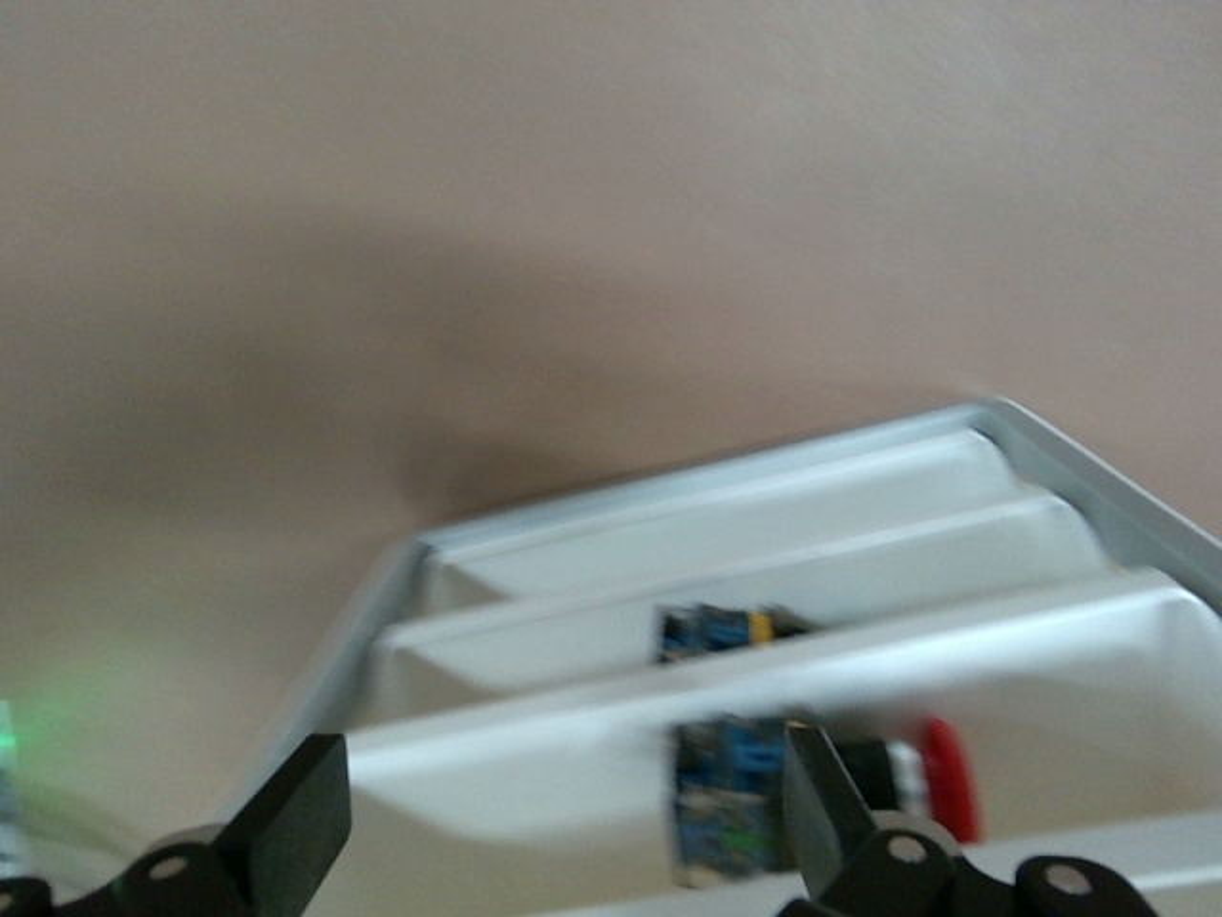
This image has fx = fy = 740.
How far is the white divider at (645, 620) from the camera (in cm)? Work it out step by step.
Actual span ≈ 25.2 cm
Opposite edges: (370, 677), (1088, 530)
Span in the image = sqrt((1088 - 370)^2 + (677 - 530)^2) = 733 px
Distance = focal length * actual span / span in the image = 740 * 25.2 / 733 = 25.4 cm
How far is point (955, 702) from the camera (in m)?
0.194
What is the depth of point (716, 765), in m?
0.193
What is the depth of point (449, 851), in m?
0.225
